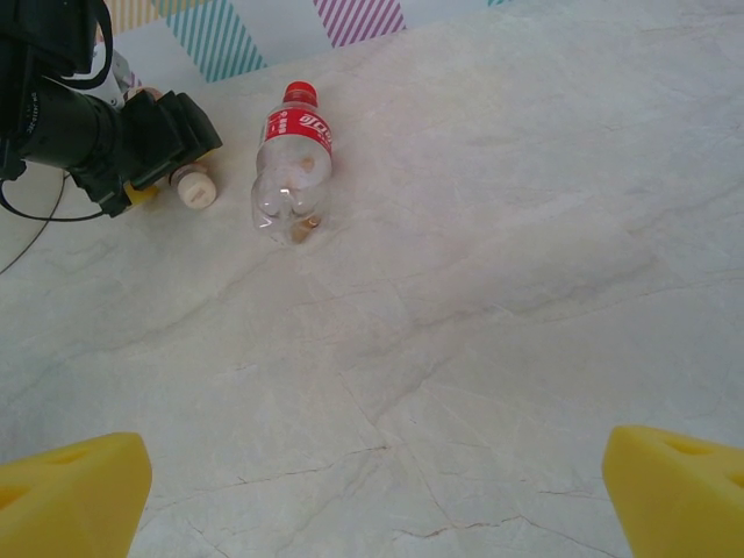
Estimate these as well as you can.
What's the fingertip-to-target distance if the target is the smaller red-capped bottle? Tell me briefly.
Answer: The distance separating the smaller red-capped bottle from the fingertips is 29 cm.
